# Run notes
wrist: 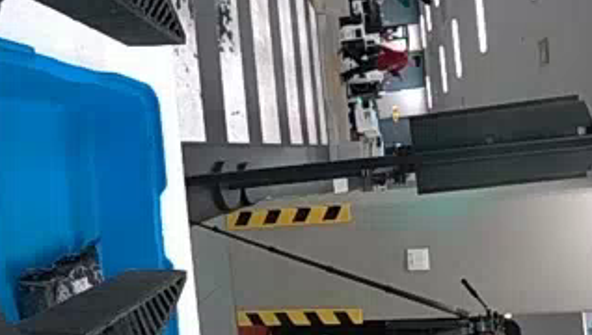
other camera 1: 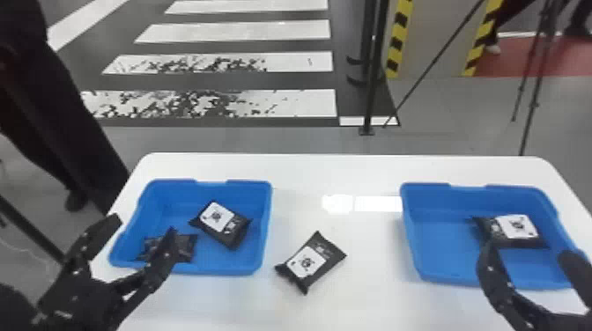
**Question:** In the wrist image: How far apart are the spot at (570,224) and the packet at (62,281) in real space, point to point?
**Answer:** About 2.49 meters

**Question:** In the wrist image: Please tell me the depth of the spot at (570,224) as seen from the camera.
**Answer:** About 2.13 meters

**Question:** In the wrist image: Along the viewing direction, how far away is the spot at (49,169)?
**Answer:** About 0.42 meters

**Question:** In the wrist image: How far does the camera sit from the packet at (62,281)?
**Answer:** About 0.38 meters

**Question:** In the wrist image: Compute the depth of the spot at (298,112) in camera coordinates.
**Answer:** About 4.78 meters

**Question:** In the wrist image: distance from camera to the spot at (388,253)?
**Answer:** About 2.40 meters

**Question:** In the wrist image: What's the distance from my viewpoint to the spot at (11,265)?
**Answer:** About 0.37 meters

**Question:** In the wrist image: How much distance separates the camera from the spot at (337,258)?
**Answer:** About 2.47 meters

